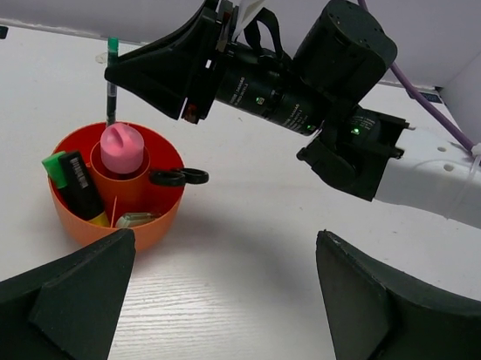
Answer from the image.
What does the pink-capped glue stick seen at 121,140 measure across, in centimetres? Something like 4.1 cm.
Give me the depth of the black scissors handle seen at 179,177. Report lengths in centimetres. Its depth is about 36.4 cm.
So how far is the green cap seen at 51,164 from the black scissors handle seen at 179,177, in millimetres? About 131 mm apart.
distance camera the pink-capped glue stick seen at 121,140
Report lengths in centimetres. The pink-capped glue stick seen at 121,140 sits about 33.9 cm away.
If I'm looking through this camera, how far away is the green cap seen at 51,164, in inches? It's 13.8 in away.
